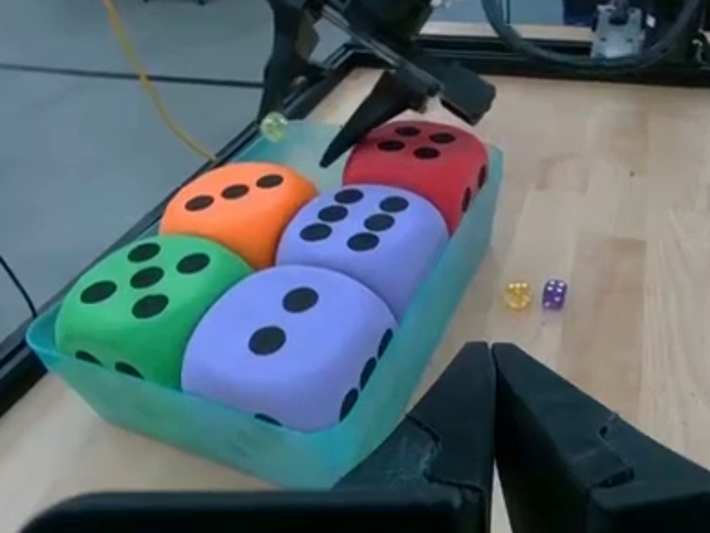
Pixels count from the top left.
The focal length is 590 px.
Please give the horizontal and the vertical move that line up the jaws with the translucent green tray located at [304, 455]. left by 2.6 inches / down by 4.3 inches
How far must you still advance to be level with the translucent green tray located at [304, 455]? 4.4 inches
